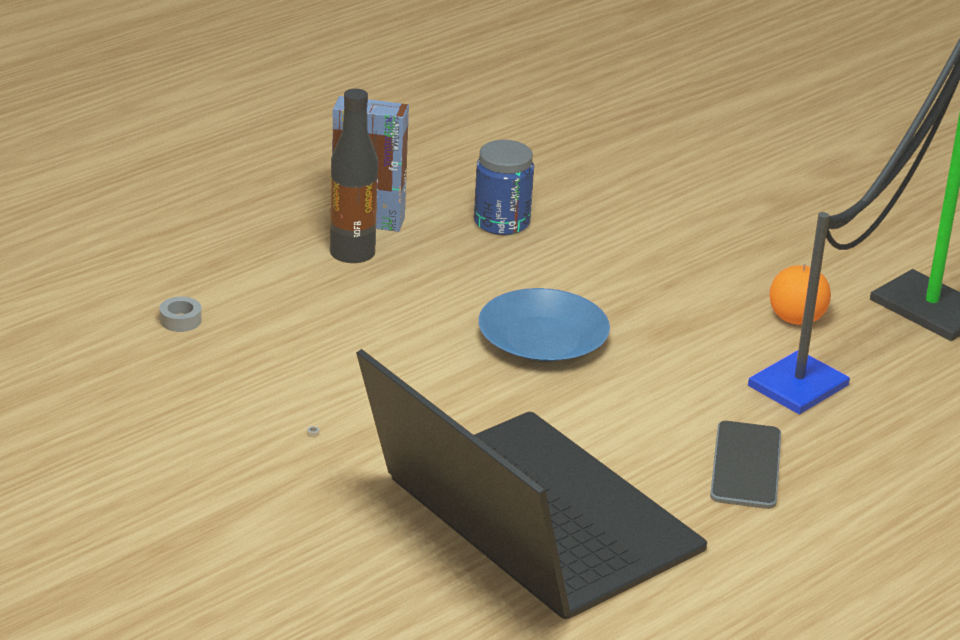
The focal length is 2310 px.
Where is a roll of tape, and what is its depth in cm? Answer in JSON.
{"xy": [180, 307], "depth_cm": 287.6}
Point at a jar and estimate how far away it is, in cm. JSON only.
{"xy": [504, 187], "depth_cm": 303.4}
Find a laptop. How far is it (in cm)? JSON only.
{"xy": [514, 509], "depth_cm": 236.3}
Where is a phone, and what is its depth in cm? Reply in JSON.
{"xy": [746, 464], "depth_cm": 265.6}
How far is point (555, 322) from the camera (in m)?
2.898
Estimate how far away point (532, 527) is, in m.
2.350
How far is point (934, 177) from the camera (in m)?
3.273
